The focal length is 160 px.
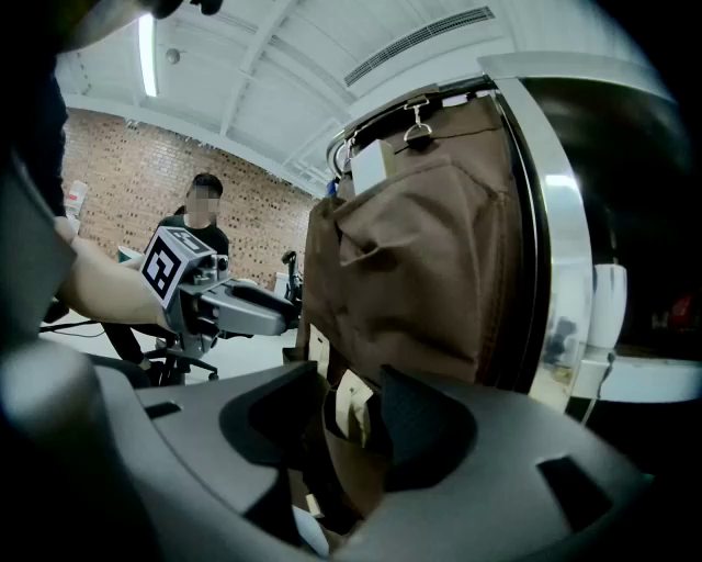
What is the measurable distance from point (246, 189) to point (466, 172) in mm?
2946

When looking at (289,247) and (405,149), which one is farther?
(289,247)

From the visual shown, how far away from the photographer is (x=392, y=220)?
8.7 cm

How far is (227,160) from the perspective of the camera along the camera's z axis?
1812mm

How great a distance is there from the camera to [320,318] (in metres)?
0.20

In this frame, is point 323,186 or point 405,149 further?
point 323,186

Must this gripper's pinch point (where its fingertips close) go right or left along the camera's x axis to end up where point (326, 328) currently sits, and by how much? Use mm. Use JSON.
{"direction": "left", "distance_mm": 23}

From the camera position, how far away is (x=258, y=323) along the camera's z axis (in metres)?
0.17

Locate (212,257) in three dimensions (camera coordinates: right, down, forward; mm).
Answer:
(-180, -31, 178)

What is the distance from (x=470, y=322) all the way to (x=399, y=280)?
0.146 feet

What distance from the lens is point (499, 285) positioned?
0.277ft

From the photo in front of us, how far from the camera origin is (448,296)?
78 millimetres

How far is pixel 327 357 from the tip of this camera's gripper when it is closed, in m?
0.09

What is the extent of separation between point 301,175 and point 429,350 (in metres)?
3.21

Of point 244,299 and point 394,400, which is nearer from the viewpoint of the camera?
point 394,400

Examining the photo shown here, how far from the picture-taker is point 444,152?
0.416ft

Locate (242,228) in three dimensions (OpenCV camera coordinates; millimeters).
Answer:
(-1634, -788, 2189)

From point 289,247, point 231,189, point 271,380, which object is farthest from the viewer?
point 289,247

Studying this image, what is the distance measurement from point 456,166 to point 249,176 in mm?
3027

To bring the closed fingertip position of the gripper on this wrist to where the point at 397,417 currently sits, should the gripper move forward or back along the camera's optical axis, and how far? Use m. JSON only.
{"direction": "back", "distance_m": 0.034}

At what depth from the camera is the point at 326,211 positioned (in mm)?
144

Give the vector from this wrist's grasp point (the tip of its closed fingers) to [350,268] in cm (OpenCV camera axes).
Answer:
(0.6, -6.2, 1.6)

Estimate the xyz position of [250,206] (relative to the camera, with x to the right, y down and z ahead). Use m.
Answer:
(-1.547, -1.141, 2.203)

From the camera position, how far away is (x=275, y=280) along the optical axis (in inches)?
104.33

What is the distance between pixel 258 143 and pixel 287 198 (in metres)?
1.01

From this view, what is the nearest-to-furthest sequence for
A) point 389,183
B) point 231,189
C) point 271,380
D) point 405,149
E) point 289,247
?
1. point 271,380
2. point 389,183
3. point 405,149
4. point 231,189
5. point 289,247

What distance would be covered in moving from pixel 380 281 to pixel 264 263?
279.0 centimetres
